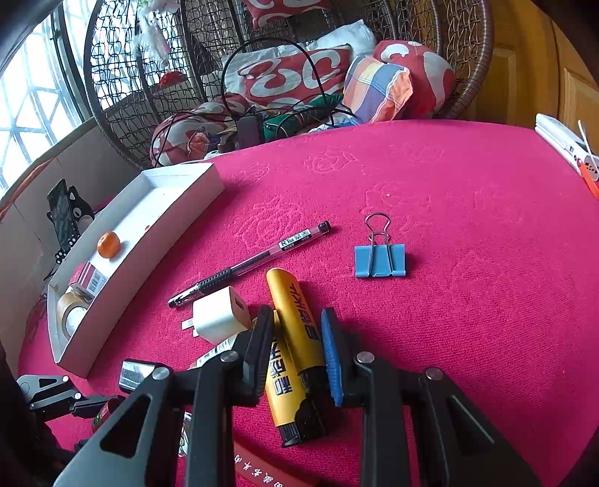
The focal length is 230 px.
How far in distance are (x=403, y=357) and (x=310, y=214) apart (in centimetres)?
13.6

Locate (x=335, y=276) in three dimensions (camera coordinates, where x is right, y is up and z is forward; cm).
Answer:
(2.5, -1.5, 14.9)

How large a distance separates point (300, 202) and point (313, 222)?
33mm

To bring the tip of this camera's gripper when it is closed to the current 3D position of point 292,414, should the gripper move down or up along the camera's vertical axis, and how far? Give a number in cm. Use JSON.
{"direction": "down", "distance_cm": 3.9}

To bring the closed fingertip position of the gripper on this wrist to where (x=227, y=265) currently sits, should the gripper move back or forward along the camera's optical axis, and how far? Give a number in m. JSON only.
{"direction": "forward", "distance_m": 0.056}

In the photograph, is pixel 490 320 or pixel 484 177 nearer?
pixel 490 320

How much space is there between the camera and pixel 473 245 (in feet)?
0.42

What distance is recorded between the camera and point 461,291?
11.3 centimetres

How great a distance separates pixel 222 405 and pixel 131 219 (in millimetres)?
388

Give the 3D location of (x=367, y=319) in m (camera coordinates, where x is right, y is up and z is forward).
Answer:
(0.040, -0.038, 0.124)

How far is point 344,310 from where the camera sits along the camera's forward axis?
0.13 metres

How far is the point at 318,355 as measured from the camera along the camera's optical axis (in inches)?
4.08

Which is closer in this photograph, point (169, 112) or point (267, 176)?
point (267, 176)

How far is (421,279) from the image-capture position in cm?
12.8

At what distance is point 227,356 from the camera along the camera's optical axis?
0.251 ft

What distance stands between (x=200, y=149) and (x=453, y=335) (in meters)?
0.51

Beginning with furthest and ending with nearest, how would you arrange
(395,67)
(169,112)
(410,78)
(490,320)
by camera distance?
(169,112)
(395,67)
(410,78)
(490,320)

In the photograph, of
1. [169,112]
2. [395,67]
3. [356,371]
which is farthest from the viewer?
[169,112]

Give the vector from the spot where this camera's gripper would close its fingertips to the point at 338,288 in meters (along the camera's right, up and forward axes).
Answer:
(0.025, 0.014, 0.013)

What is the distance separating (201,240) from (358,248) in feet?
0.52

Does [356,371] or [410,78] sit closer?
[356,371]

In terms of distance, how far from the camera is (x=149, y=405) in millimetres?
52

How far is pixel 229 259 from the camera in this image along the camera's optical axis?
18.9 centimetres

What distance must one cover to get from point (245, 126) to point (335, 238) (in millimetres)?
302

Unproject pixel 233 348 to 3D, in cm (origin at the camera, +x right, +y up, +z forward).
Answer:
(-2.6, -3.9, 8.6)

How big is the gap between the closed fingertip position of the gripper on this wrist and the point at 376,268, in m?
0.05

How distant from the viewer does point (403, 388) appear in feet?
0.21
